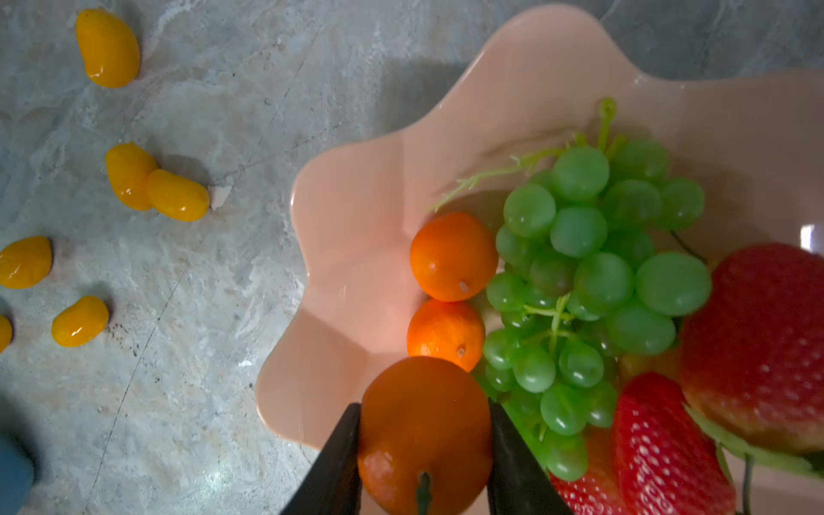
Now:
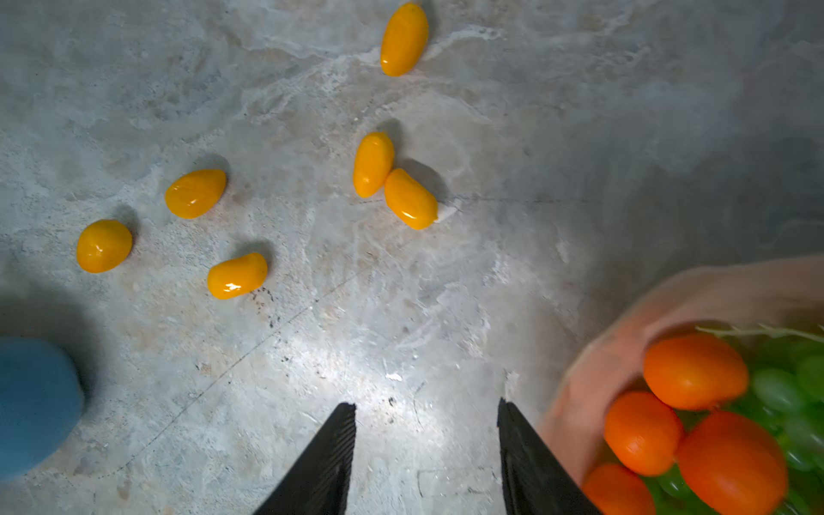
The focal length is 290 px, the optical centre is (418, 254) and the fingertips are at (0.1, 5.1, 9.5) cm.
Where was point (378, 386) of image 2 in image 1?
[236, 377]
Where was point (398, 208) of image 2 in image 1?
[165, 208]
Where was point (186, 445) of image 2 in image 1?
[119, 479]
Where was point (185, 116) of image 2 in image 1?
[1, 200]
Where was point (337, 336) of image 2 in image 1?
[187, 344]
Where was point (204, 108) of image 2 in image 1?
[10, 187]
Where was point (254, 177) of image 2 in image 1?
[69, 230]
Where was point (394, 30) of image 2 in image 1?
[82, 43]
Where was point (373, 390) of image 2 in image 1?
[233, 382]
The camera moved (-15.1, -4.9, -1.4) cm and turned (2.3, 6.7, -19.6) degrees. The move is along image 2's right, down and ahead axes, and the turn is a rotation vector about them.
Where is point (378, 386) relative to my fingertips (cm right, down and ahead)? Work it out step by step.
In image 1: (236, 377)
Lens distortion: small
With the camera's turn undone = (236, 377) rotated by (-2.3, -6.7, 19.6) degrees = (144, 321)
Parallax in x = 144 − 378 = -234 px
Pixels from centre = 144 − 418 = -274 px
Depth = (focal length × move right − pixels from centre × move ahead) ÷ parallax = (290 × (-15.1) − (-274) × (-1.4)) ÷ (-234) = (-4379 − 383.6) ÷ (-234) = -4762.6 ÷ (-234) = 20.4 cm
Right of the camera ≈ -2.8 cm
Down from the camera ≈ 8.7 cm
Offset = (right, down, depth) − fingertips = (-2.8, 8.7, 20.4) − (0.1, 5.1, 9.5) = (-2.9, 3.6, 10.9) cm
Between the fingers? no
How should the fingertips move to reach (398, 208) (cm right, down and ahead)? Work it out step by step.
In image 1: (165, 208)
Lens distortion: small
With the camera's turn undone = (165, 208) rotated by (-2.3, -6.7, 19.6) degrees = (135, 119)
Parallax in x = 135 − 398 = -263 px
Pixels from centre = 135 − 418 = -283 px
Depth = (focal length × move right − pixels from centre × move ahead) ÷ parallax = (290 × (-15.1) − (-283) × (-1.4)) ÷ (-263) = (-4379 − 396.2) ÷ (-263) = -4775.2 ÷ (-263) = 18.2 cm
Right of the camera ≈ -1.2 cm
Down from the camera ≈ -2.7 cm
Offset = (right, down, depth) − fingertips = (-1.2, -2.7, 18.2) − (0.1, 5.1, 9.5) = (-1.3, -7.8, 8.7) cm
Between the fingers? no
